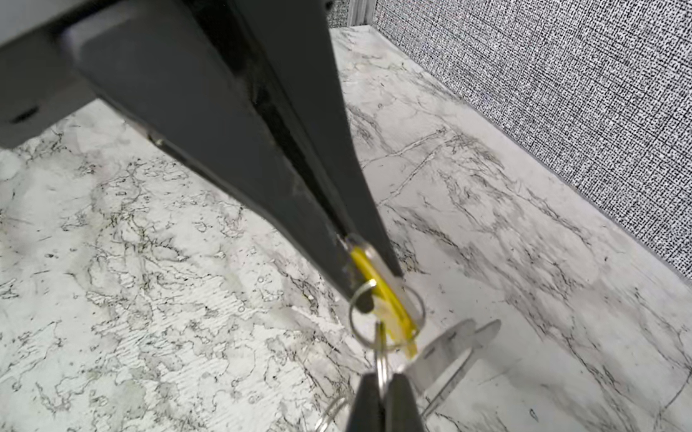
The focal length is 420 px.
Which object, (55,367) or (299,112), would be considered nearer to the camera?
(299,112)

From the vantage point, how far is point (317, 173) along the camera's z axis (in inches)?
3.88

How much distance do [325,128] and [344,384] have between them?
29.2 cm

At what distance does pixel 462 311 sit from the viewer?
40.2 cm

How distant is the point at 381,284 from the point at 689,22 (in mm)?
538

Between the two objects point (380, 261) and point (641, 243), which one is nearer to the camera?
point (380, 261)

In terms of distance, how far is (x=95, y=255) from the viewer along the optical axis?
396 millimetres

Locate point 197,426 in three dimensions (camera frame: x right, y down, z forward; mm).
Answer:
(-99, 131, 319)

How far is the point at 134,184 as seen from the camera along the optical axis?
0.457 m

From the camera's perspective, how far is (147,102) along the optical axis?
78 mm

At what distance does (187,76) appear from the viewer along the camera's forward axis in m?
0.079

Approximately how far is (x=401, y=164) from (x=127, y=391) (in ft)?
1.157

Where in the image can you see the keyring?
(363,312)

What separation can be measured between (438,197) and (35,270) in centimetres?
39.2

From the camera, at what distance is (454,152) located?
57.1 cm

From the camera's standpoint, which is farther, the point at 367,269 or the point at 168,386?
the point at 168,386

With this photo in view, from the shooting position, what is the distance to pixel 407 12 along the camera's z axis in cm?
77.3

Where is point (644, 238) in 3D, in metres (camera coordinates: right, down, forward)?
(0.396, 0.027, 0.525)
